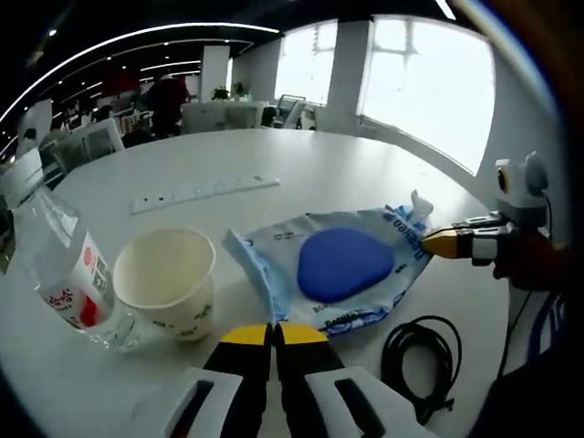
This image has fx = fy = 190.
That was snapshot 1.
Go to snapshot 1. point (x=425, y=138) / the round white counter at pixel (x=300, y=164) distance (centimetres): 218.0
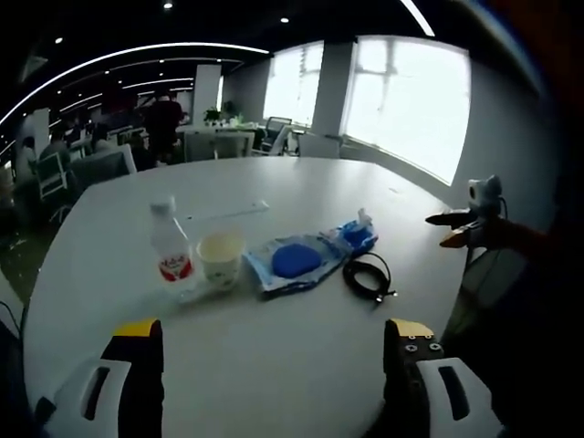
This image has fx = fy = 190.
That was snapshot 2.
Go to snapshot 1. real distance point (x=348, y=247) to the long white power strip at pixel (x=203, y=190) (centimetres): 26.6
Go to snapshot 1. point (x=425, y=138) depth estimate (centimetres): 163.0
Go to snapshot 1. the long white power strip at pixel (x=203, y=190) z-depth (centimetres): 32.0
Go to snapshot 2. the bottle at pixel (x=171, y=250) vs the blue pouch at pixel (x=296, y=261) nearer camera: bottle
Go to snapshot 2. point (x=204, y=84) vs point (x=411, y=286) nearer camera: point (x=411, y=286)
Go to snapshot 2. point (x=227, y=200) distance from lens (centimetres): 55.3
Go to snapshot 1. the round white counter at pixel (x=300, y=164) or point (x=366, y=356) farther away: round white counter at pixel (x=300, y=164)
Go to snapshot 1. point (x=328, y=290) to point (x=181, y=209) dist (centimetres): 25.6
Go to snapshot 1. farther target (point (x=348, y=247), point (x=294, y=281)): point (x=348, y=247)
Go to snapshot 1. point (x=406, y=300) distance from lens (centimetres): 18.3
